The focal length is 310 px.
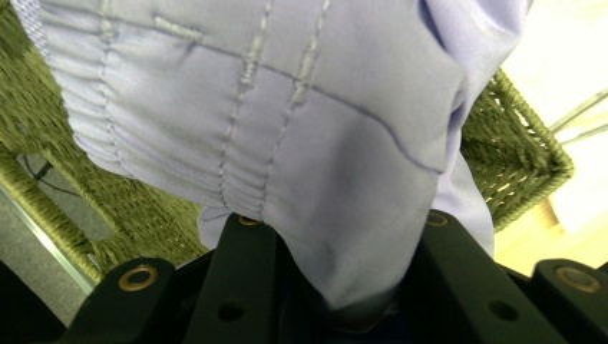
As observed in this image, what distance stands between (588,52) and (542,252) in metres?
0.186

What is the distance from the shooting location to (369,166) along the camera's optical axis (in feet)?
0.206

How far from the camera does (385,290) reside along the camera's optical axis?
7.2cm

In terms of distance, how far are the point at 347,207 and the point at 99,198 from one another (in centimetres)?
23.0

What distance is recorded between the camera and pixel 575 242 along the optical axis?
298 mm

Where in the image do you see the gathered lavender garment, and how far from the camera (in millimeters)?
(287, 129), 64 millimeters

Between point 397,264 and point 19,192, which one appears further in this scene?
point 19,192

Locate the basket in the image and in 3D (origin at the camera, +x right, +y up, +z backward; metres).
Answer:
(516,156), at (0.141, 0.010, -0.203)

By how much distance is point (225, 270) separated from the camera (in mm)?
60

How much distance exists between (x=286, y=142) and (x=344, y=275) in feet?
0.106

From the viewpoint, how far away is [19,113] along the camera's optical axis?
0.224m

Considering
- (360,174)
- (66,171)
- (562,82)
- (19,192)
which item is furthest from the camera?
(562,82)

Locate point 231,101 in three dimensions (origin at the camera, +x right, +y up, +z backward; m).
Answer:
(-0.014, 0.014, -0.063)

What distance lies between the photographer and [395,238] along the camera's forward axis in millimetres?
67

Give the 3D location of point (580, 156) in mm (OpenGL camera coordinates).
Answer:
(254, 13, -282)

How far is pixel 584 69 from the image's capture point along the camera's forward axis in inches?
10.57

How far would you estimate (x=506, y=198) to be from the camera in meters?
0.195

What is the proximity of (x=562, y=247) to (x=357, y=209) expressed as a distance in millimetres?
342

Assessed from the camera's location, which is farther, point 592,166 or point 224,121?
point 592,166
